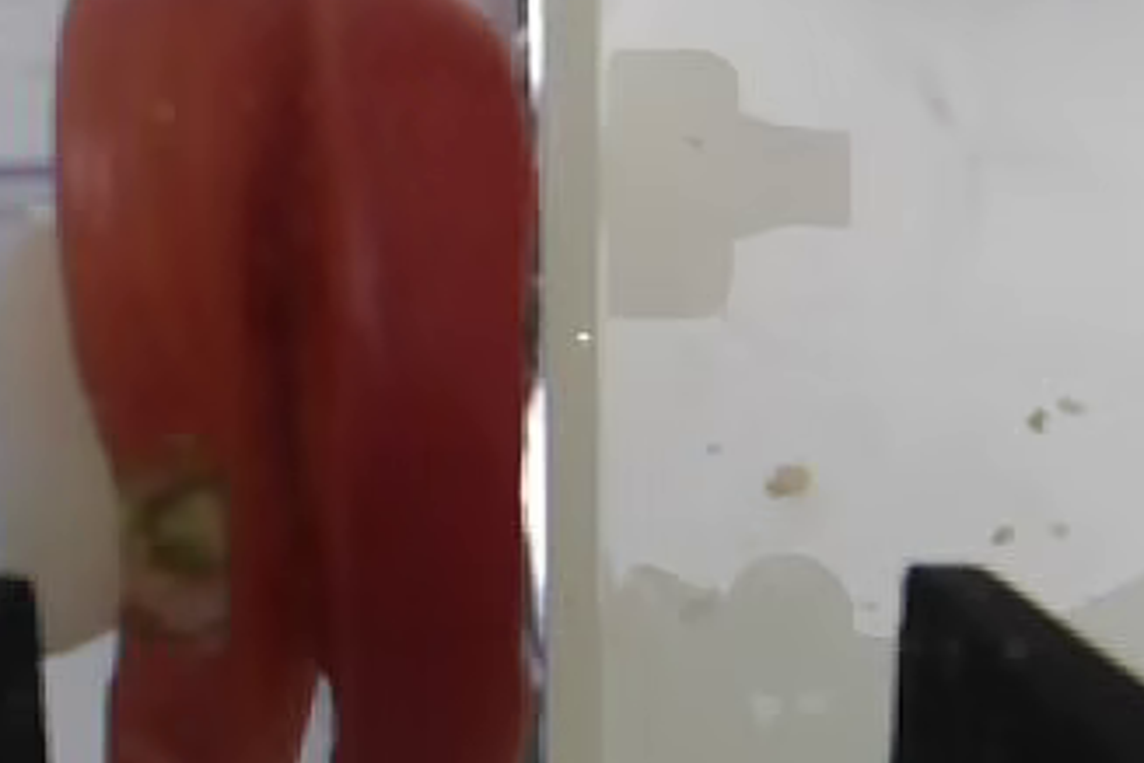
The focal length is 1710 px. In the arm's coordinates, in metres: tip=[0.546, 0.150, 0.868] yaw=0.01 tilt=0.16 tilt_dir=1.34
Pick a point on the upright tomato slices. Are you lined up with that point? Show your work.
Upright tomato slices: at (302, 418)
Spot straight below the gripper: (464, 610)
Offset right in the image ≈ -0.013 m
Offset up in the image ≈ 0.012 m
Image right, in the arm's axes = (cos(yaw), sin(yaw)) = (cos(0.01), sin(0.01)) = (1.000, 0.010)
Image up, in the arm's axes = (-sin(yaw), cos(yaw)) = (-0.010, 1.000)
Move = offset right × image right + offset up × image up = -0.013 × (1.000, 0.010) + 0.012 × (-0.010, 1.000) = (-0.013, 0.012) m
New position = tip + move = (0.546, 0.150) + (-0.013, 0.012) = (0.533, 0.162) m
Length of the move = √((-0.013)² + 0.012²) = 0.018 m
Lined up (within 0.02 m)? 0.018 < 0.02, so yes
